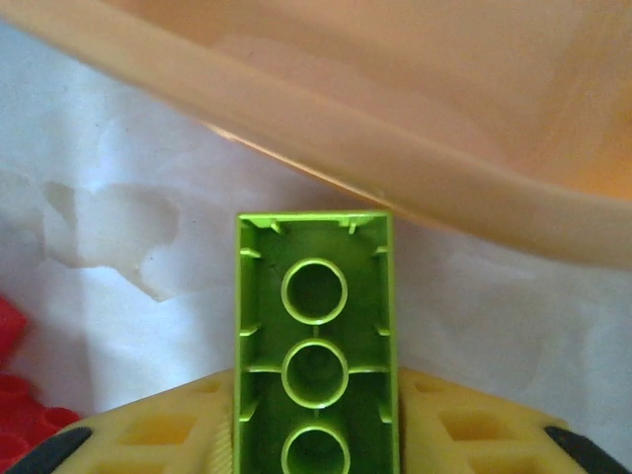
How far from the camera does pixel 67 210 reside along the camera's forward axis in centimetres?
10.4

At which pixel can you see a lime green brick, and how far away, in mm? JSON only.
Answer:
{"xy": [316, 327], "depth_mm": 81}

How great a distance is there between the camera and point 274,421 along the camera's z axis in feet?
0.273

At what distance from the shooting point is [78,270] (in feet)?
0.336

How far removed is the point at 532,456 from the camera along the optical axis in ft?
0.188

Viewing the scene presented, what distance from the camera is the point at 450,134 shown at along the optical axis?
0.098 m

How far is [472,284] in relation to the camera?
96mm

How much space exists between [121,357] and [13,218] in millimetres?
49

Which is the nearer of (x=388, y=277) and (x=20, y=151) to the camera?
(x=388, y=277)

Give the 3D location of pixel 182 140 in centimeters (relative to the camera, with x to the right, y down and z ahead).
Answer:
(-3.6, -2.7, 10.5)

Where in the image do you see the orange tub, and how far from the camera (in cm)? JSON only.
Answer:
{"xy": [415, 110], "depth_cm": 9.9}

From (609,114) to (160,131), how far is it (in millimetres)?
115

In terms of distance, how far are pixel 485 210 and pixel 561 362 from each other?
0.041m

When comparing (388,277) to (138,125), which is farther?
(138,125)

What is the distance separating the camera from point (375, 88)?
0.329 feet

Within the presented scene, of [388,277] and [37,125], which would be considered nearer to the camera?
[388,277]

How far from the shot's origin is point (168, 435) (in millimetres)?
71

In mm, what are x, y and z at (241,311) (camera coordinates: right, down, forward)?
(-15, 14, 77)
